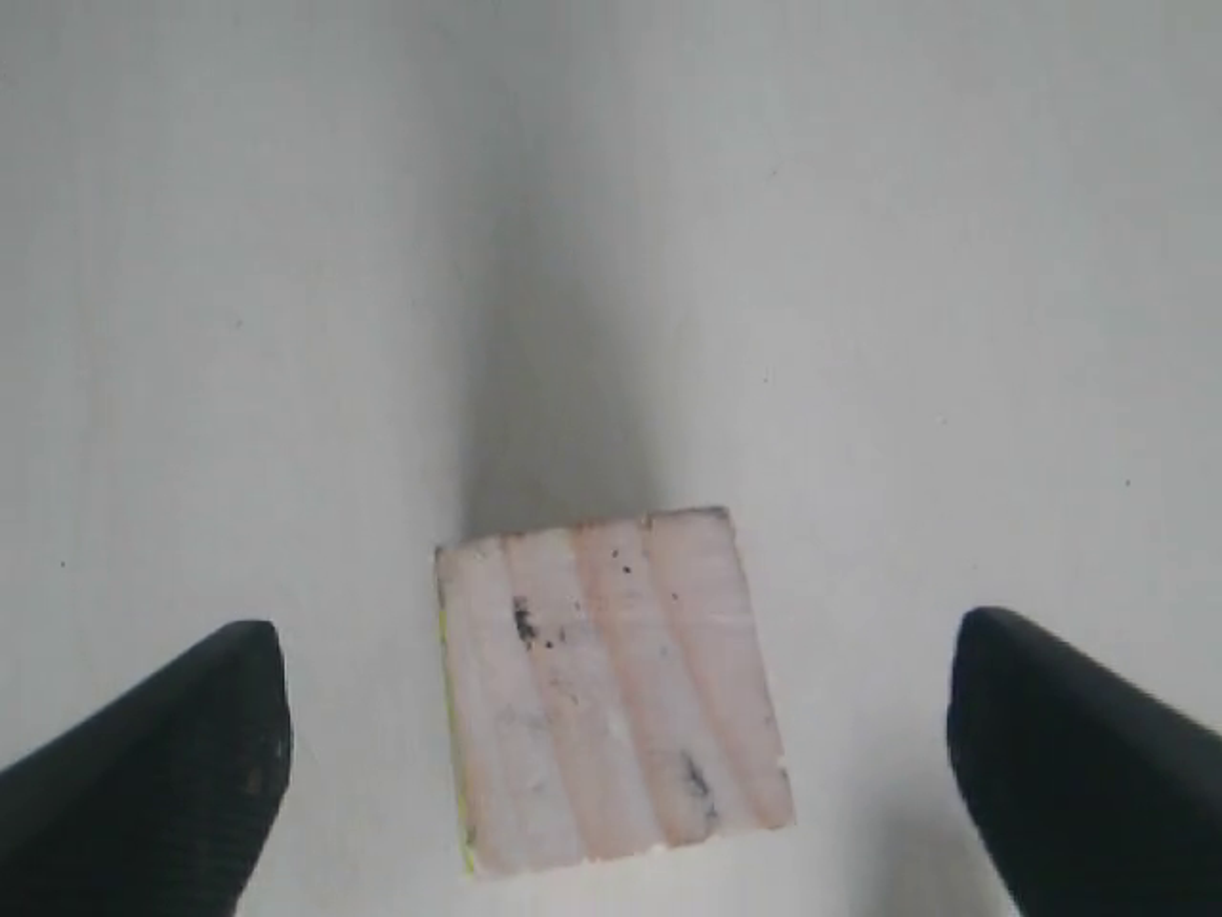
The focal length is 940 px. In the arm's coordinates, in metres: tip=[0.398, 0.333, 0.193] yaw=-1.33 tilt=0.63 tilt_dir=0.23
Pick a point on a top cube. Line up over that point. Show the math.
Top cube: at (613, 686)
Spot straight below the gripper: (613, 687)
Error right in the image ≈ 0.000 m
Error up in the image ≈ 0.001 m
Image right, in the arm's axes = (cos(yaw), sin(yaw)) = (cos(-1.33), sin(-1.33)) = (0.238, -0.971)
Image up, in the arm's axes = (-sin(yaw), cos(yaw)) = (0.971, 0.238)
Move = error right * image right + error up * image up = 0.000 * (0.238, -0.971) + 0.001 * (0.971, 0.238) = (0.001, 0.000) m
Target = tip + move = (0.398, 0.333) + (0.001, 0.000) = (0.399, 0.333) m
Distance to move = sqrt(0.001^2 + 0.000^2) = 0.001 m
Lined up already (within 0.02 m)? 0.001 < 0.02, so yes
